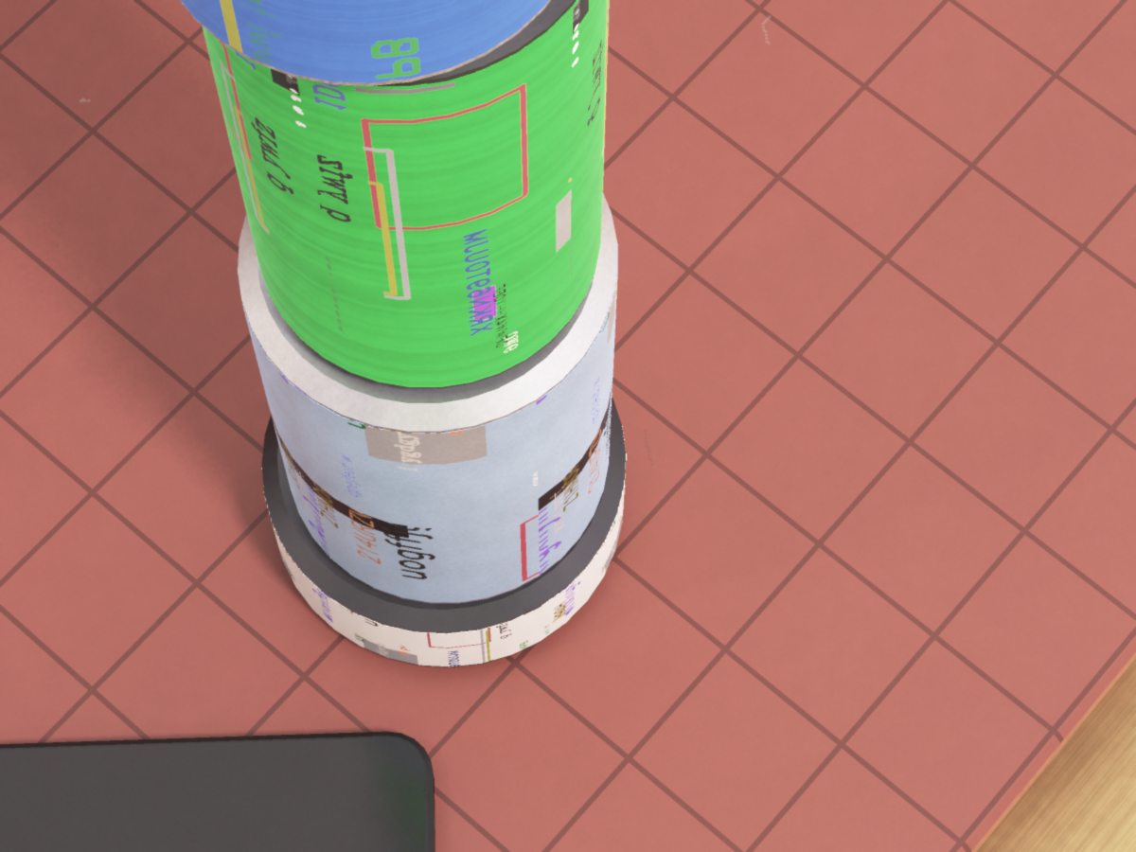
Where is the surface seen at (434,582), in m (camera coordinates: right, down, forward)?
(-0.029, 0.034, 0.580)

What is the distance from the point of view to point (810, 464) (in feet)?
2.129

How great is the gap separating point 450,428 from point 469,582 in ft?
0.291

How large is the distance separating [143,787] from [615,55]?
8.97 inches

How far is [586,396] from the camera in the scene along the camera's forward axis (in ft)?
1.727

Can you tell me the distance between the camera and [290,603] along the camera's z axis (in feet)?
2.082

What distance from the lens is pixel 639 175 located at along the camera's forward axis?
67.9cm

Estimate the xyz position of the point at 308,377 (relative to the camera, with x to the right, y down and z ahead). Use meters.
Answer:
(-0.049, -0.009, 0.501)

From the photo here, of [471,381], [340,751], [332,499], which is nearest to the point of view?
[471,381]

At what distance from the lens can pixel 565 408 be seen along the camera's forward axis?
1.701ft

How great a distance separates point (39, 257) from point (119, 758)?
137 mm

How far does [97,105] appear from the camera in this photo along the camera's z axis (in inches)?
27.03

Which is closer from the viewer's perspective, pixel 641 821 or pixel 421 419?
pixel 421 419

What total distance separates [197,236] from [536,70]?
286mm

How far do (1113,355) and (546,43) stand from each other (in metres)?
0.302

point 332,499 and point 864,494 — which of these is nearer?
point 332,499

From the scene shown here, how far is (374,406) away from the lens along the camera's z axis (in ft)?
1.635

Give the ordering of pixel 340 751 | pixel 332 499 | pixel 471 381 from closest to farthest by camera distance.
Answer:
pixel 471 381 → pixel 332 499 → pixel 340 751

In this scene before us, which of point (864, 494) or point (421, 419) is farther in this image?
point (864, 494)

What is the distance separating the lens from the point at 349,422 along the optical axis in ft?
1.649

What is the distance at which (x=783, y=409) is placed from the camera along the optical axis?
2.147 feet

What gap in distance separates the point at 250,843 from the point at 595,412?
140 mm

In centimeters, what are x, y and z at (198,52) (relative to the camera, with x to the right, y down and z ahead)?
(-9.7, -9.8, 69.3)
